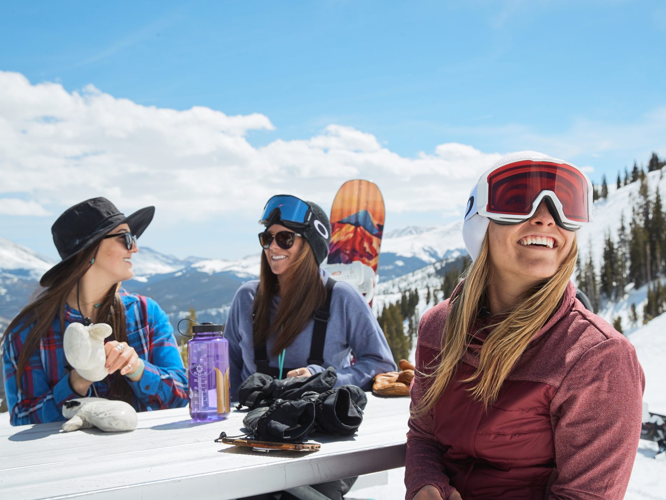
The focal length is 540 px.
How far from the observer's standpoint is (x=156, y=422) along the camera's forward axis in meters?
2.55

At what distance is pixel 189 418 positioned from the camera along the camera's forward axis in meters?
2.61

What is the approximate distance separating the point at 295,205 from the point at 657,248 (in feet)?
249

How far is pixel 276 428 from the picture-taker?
206 cm

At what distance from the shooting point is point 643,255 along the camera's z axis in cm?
6957

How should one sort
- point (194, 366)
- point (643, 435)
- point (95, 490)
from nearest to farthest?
point (95, 490), point (194, 366), point (643, 435)

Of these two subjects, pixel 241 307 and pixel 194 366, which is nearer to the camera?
pixel 194 366

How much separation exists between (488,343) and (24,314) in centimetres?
252

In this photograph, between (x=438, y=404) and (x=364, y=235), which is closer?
(x=438, y=404)

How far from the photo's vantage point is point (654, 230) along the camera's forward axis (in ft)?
232

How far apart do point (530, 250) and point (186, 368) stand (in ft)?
7.36

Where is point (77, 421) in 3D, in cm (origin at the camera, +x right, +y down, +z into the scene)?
(-114, 76, 240)

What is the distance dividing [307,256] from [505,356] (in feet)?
6.30

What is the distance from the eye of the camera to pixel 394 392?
3.07 meters

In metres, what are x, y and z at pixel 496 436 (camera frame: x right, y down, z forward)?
(0.53, 0.61, 1.75)

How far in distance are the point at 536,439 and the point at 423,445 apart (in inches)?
17.1

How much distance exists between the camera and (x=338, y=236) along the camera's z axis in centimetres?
763

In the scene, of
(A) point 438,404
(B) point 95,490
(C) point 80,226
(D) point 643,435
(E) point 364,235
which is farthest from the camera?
(E) point 364,235

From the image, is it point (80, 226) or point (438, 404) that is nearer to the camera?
point (438, 404)

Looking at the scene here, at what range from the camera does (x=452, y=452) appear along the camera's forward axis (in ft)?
6.30

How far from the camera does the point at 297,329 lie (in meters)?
3.35

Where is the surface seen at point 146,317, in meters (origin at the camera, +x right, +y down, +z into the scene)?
(-1.13, 0.41, 3.27)

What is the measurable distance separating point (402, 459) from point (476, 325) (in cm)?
62
